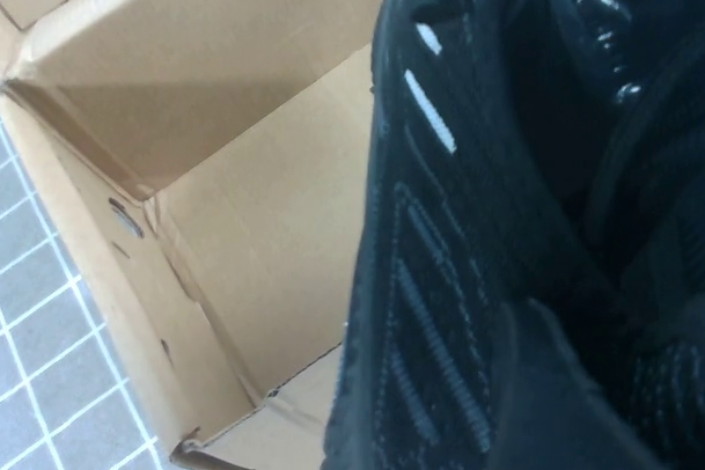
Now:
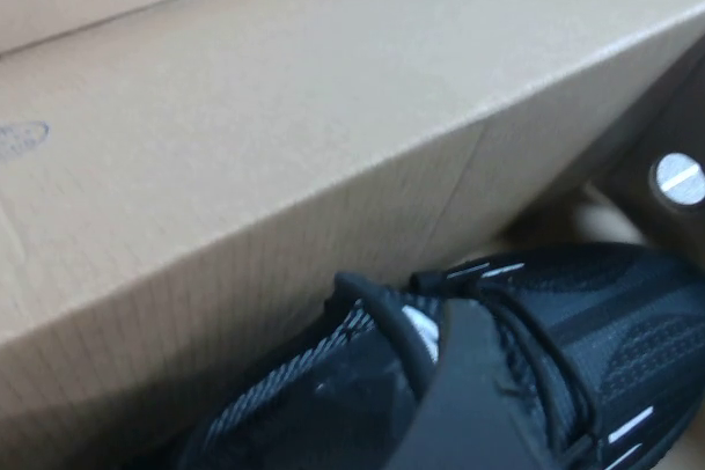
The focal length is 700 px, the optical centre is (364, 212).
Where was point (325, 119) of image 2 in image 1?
out of view
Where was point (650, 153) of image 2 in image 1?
out of view
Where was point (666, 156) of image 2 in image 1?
out of view
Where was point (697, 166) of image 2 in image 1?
out of view
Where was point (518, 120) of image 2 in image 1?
out of view
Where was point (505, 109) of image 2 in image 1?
out of view
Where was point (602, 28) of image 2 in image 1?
out of view
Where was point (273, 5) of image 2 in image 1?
out of view
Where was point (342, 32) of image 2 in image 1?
out of view
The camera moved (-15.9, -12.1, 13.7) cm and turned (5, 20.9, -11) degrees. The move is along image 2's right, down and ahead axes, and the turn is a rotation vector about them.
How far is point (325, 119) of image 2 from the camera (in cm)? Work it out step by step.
In image 1: out of view, so can't triangulate
Estimated depth ~ 20.4 cm
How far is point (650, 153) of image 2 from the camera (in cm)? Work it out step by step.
In image 1: out of view, so can't triangulate
Estimated depth ~ 32.9 cm
